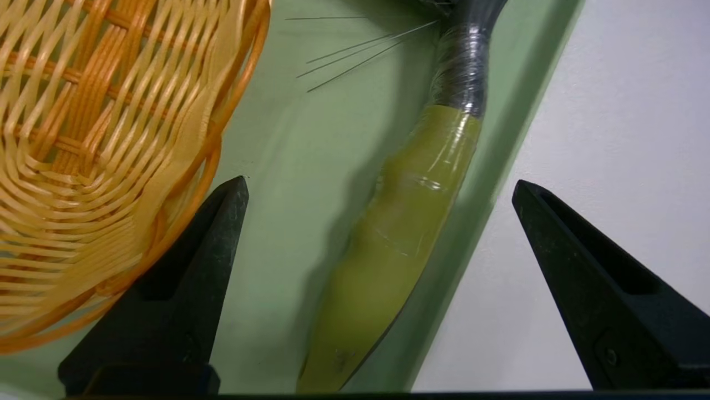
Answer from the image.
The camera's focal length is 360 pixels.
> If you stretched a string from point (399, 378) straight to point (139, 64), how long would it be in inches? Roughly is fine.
My estimate is 6 inches.
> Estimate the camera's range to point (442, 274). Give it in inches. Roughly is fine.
That's 6 inches.
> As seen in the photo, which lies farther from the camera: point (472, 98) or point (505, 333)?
Point (505, 333) is the farther one.
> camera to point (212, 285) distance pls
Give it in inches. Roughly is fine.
3 inches from the camera.
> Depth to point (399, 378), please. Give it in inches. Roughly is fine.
I'd estimate 6 inches.
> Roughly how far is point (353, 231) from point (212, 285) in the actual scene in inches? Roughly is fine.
2 inches
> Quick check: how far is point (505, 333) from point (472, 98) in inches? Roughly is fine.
Roughly 4 inches in a straight line.
